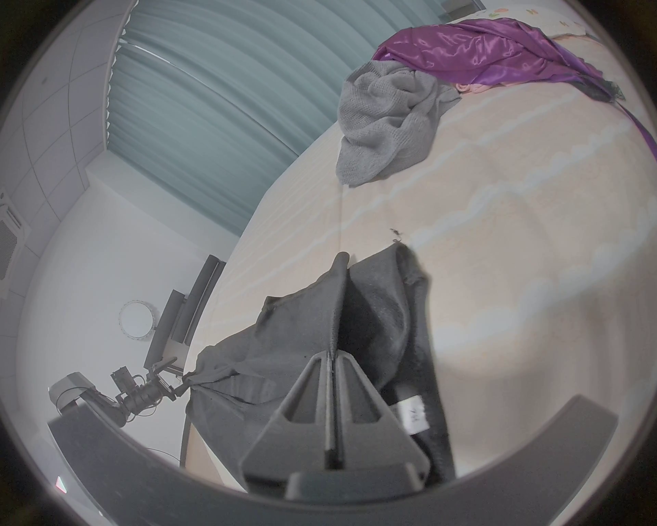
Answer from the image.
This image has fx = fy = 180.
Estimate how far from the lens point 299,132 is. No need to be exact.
~1.25 meters
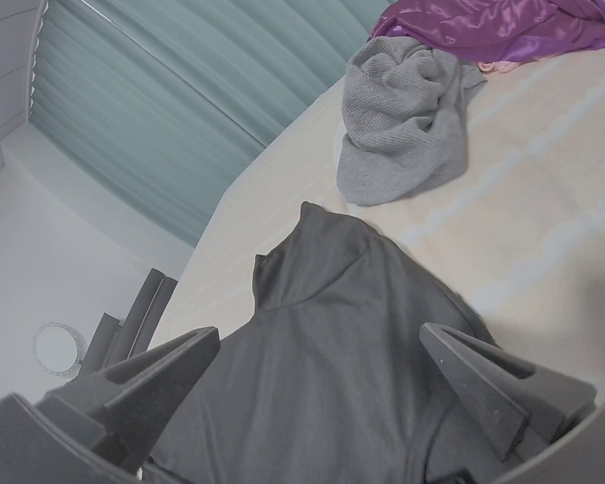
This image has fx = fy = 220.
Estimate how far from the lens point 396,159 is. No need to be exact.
~0.19 meters
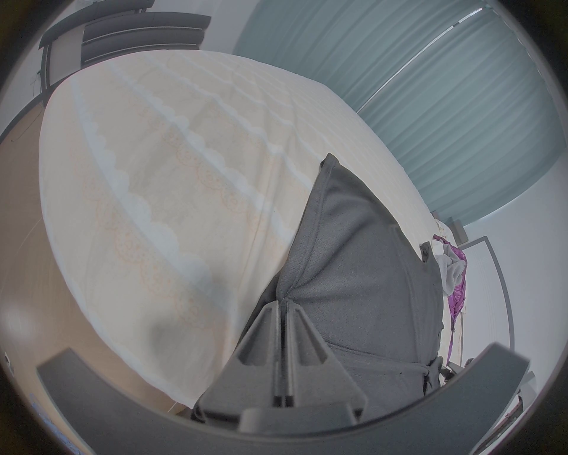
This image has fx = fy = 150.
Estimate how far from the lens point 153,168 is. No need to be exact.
~0.09 meters
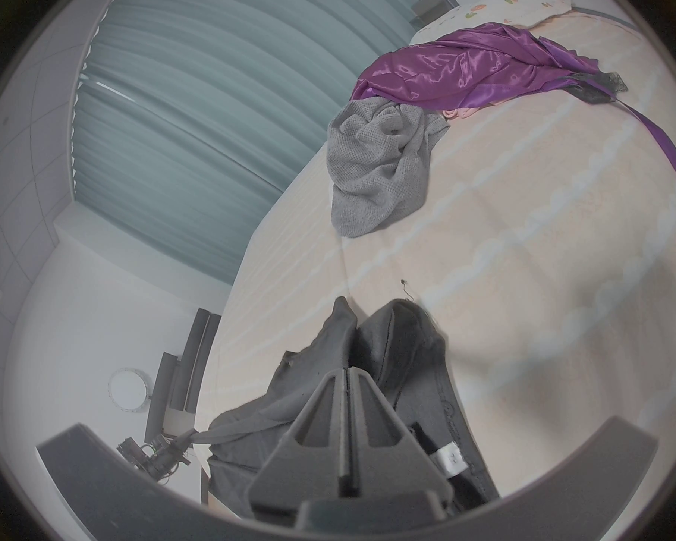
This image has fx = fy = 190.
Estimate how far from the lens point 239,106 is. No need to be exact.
~1.02 meters
